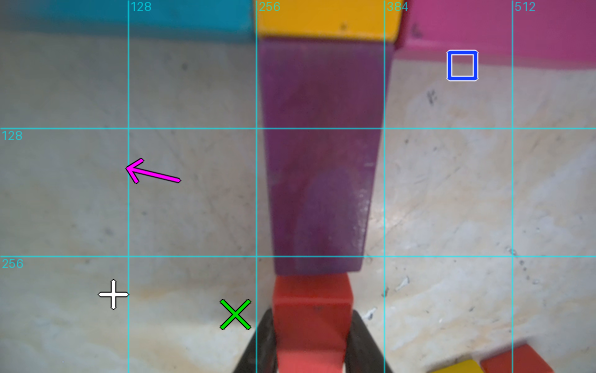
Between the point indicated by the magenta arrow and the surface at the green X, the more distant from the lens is the surface at the green X.
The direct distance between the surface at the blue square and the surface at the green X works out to 11.3 cm.
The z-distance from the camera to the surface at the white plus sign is 7.9 cm.
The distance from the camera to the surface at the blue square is 5.7 cm.
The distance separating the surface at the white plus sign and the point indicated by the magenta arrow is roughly 5.1 cm.
